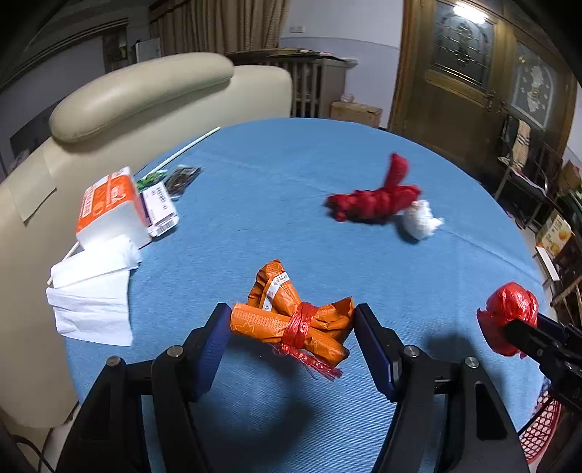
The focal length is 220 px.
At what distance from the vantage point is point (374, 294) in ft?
0.70

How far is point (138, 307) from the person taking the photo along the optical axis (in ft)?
0.63

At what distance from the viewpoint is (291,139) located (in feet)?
1.57

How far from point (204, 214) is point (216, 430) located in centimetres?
26.0

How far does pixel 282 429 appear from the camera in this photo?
0.13 meters

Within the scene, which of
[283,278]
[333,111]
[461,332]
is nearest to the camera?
[283,278]

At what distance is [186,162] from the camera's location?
40.7 centimetres

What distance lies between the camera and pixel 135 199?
0.23 m

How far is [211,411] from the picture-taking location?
13.6cm

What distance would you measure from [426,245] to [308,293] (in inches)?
6.99

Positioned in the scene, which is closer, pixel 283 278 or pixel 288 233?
pixel 283 278

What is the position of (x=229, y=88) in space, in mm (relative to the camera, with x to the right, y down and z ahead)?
(-184, -488, 527)

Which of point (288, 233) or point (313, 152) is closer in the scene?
point (288, 233)

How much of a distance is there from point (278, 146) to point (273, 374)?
1.424 ft

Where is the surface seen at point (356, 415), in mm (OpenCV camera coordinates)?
(52, 131, 136)

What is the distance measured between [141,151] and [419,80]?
8.303 feet

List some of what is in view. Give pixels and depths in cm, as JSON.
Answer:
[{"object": "orange tissue pack", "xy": [109, 207], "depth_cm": 19.1}, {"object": "blue tablecloth", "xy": [273, 182], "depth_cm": 34.4}, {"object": "cream sofa", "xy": [146, 95], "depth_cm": 31.2}, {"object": "barcode label", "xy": [160, 211], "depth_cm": 26.9}]

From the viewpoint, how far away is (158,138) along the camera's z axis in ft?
1.39
